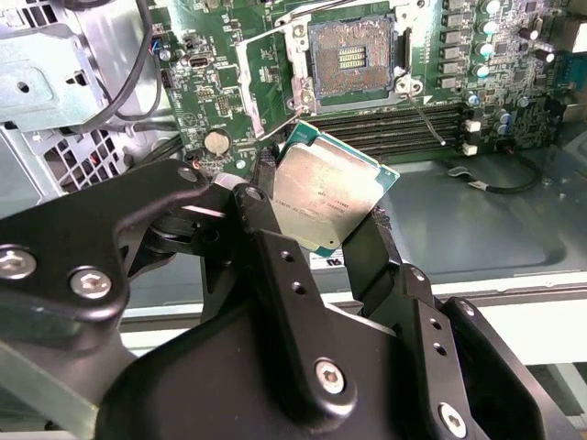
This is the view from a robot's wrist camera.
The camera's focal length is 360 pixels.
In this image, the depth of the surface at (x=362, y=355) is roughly 8 cm.
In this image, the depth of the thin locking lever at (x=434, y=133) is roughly 29 cm.
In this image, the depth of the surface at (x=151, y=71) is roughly 28 cm.
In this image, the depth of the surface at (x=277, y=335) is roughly 7 cm.
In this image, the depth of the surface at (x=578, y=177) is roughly 23 cm.
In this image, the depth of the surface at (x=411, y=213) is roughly 26 cm.
